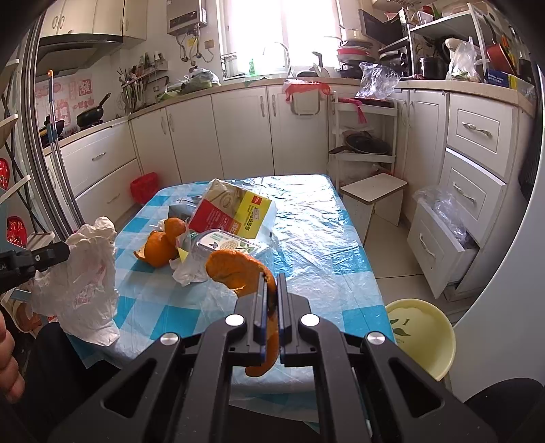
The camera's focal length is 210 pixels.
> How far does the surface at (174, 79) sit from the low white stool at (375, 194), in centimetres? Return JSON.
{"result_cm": 199.0}
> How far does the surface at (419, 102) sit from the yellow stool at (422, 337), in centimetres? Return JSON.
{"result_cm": 93.2}
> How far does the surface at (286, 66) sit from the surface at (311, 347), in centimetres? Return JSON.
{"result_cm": 188.6}
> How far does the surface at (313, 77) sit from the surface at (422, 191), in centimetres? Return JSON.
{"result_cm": 91.4}
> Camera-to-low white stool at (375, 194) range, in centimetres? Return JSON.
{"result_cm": 80.2}
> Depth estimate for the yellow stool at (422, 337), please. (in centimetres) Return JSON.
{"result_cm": 38.2}
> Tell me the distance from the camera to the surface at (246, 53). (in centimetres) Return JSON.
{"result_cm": 138.3}
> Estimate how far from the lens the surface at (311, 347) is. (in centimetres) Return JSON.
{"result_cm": 6.7}
